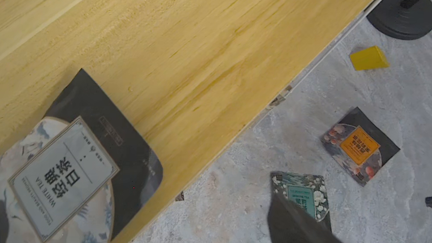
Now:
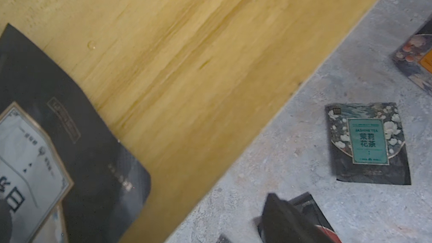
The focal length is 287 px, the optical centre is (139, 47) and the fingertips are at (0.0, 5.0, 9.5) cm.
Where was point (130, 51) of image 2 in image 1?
[154, 96]
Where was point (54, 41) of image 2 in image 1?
[106, 83]
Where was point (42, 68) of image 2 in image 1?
[100, 97]
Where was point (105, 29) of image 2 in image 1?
[140, 81]
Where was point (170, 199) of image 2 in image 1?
[172, 181]
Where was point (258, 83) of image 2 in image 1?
[223, 123]
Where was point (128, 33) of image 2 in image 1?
[151, 84]
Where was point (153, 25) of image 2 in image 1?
[166, 82]
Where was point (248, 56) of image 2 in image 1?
[219, 107]
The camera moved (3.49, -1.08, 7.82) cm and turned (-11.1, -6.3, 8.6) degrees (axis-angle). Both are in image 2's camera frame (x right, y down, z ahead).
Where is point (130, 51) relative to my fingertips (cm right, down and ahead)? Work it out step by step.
Same point in image 1: (154, 96)
Lens distortion: small
Corrected for the turn = (154, 96) rotated by (11.1, 6.3, -8.6) degrees = (189, 35)
Disparity in x = 189 - 130 = 59 px
Pixels from centre = 189 - 139 = 50 px
Depth = (focal length * move right - pixels from centre * move ahead) / disparity = (287 * 3.49 - 50 * 7.82) / 59 = (1001.63 - 391) / 59 = 610.63 / 59 = 10.3 cm
Right of the camera = (x - centre x) * depth / focal length = (130 - 139) * 10.3 / 287 = -0.3 cm
Down from the camera = (y - centre y) * depth / focal length = (51 - 47) * 10.3 / 287 = 0.1 cm
Offset = (right, down, depth) - fingertips = (-0.3, 0.1, 10.3) - (0.0, 5.0, 9.5) = (-0.3, -4.9, 0.8) cm
Would the fingertips close on that exact spot? no
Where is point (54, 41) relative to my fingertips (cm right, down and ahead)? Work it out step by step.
Same point in image 1: (106, 83)
Lens distortion: small
Corrected for the turn = (106, 83) rotated by (11.1, 6.3, -8.6) degrees = (139, 29)
Disparity in x = 139 - 54 = 85 px
Pixels from centre = 139 - 139 = 0 px
Depth = (focal length * move right - pixels from centre * move ahead) / disparity = (287 * 3.49 - 0 * 7.82) / 85 = (1001.63 - 0) / 85 = 1001.63 / 85 = 11.8 cm
Right of the camera = (x - centre x) * depth / focal length = (54 - 139) * 11.8 / 287 = -3.5 cm
Down from the camera = (y - centre y) * depth / focal length = (41 - 47) * 11.8 / 287 = -0.2 cm
Offset = (right, down, depth) - fingertips = (-3.5, -0.2, 11.8) - (0.0, 5.0, 9.5) = (-3.5, -5.2, 2.3) cm
Would the fingertips close on that exact spot? no
